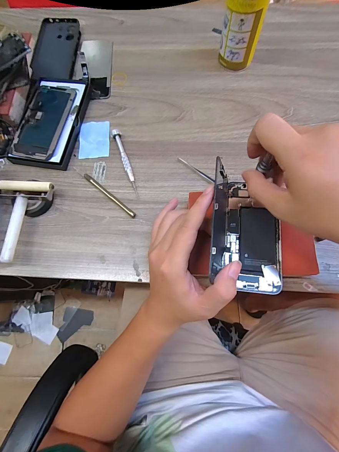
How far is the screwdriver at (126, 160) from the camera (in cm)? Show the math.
Opposite edges: (113, 129), (138, 197)
Actual size parallel to the image plane ≈ 12.0 cm
Size in pixels = √((138 - 113)² + (197 - 129)²) = 72 px
Focal length ≈ 220 px
Depth = focal length × actual size / size in pixels = 220 × 12.0 / 72 = 36.7 cm
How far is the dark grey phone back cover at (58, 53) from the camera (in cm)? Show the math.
Opposite edges: (63, 18), (49, 79)
Actual size parallel to the image plane ≈ 12.8 cm
Size in pixels = √((63 - 49)² + (79 - 18)²) = 63 px
Depth = focal length × actual size / size in pixels = 220 × 12.8 / 63 = 44.7 cm
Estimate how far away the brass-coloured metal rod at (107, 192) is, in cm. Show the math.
Opposite edges: (75, 167), (135, 217)
Actual size parallel to the image plane ≈ 12.6 cm
Size in pixels = √((135 - 75)² + (217 - 167)²) = 78 px
Depth = focal length × actual size / size in pixels = 220 × 12.6 / 78 = 35.5 cm
